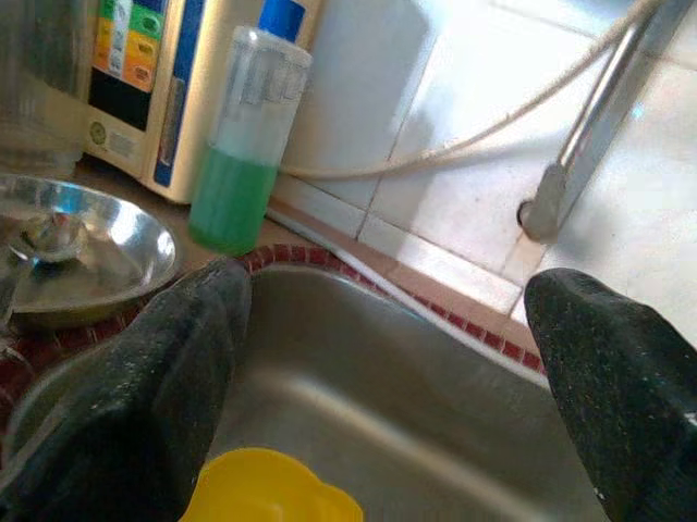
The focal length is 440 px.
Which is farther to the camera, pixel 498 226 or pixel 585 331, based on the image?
pixel 498 226

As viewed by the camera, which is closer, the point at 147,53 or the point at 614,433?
the point at 614,433

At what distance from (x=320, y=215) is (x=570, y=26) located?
31.3 centimetres

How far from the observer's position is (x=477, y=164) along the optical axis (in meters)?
0.452

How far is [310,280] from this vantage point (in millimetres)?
427

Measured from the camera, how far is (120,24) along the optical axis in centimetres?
34.6

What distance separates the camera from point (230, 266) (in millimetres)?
90

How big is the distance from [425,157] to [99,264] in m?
0.308

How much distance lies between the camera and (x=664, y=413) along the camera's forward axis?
5.9 centimetres

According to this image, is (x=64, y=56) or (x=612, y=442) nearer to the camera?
(x=612, y=442)

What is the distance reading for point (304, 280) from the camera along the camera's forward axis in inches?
16.71

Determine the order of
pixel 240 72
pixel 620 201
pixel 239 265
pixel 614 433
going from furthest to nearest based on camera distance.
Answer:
pixel 620 201
pixel 240 72
pixel 239 265
pixel 614 433

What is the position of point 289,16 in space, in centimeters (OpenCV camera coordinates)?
(-4.4, -17.1, 31.2)

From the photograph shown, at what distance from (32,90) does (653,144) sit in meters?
0.548

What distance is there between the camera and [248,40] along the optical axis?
12.20 inches

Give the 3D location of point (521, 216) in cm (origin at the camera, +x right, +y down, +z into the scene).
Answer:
(17.5, -3.9, 44.6)

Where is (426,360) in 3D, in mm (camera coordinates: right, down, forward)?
(73, 101, 417)

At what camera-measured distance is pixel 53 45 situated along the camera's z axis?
342 mm

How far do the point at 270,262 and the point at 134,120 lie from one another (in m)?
0.166

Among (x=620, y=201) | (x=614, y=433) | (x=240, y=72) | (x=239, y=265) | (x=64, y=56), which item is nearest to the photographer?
(x=614, y=433)

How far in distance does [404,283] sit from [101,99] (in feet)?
1.057

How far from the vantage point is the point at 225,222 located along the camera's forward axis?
13.88 inches

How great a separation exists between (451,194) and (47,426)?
0.449m
